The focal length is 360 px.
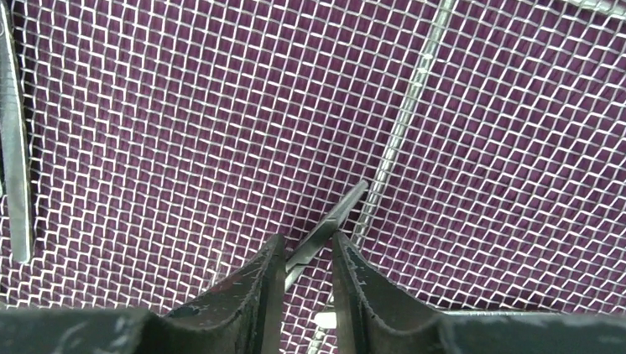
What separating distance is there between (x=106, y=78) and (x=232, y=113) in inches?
2.00

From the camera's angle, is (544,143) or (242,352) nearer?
(242,352)

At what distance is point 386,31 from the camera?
13.1 cm

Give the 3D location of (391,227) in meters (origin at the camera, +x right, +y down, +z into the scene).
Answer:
(0.033, 0.021, 0.151)

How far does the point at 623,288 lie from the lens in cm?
15.0

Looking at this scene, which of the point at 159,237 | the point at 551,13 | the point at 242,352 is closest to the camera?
the point at 242,352

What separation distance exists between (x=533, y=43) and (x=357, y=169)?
0.08 metres

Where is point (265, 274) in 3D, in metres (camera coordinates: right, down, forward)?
(-0.013, 0.026, 0.097)

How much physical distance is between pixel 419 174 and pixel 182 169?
97mm

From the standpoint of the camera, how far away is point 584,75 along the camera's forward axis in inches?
5.13

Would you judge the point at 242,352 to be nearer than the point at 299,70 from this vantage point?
Yes

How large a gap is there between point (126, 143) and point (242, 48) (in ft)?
0.20

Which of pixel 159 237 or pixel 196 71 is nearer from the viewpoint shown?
pixel 196 71

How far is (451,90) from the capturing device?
134 millimetres

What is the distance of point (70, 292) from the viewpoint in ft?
0.56

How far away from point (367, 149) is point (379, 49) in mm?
37

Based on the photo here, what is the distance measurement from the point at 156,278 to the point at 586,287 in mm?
189

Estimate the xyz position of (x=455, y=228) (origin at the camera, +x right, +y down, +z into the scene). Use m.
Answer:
(0.060, 0.022, 0.150)

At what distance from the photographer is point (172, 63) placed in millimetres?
137

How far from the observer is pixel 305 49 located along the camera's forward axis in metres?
0.13

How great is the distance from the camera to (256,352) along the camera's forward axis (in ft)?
0.26

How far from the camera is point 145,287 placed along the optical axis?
0.543 ft

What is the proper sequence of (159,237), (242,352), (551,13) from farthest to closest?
(159,237), (551,13), (242,352)
